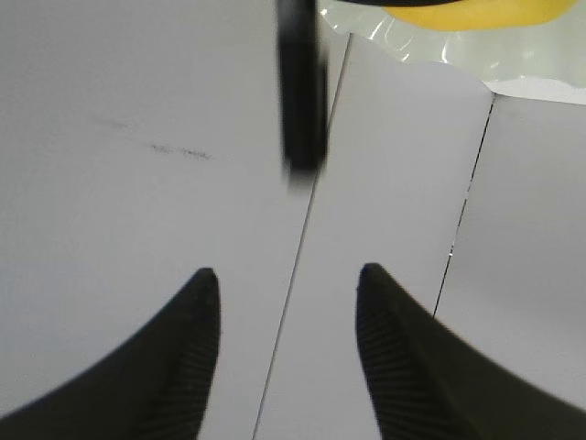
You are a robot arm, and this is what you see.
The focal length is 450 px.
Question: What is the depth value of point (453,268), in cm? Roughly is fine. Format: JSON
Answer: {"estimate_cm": 63}

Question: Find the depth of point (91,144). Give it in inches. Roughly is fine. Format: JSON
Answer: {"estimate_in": 9}

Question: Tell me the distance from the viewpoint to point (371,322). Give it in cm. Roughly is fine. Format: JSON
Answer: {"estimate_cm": 10}

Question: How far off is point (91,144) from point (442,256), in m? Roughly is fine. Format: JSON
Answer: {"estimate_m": 0.52}

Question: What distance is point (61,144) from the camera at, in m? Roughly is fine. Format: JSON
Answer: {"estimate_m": 0.21}

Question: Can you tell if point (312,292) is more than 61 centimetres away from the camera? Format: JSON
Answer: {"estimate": false}

